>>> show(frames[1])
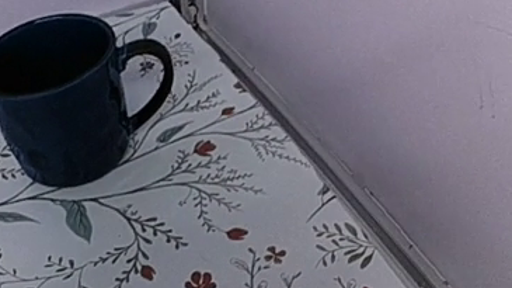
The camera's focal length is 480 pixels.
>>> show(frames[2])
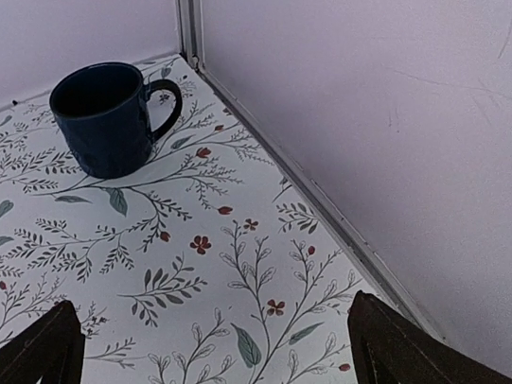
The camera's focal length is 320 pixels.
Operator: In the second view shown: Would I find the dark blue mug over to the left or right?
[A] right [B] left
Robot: [B]
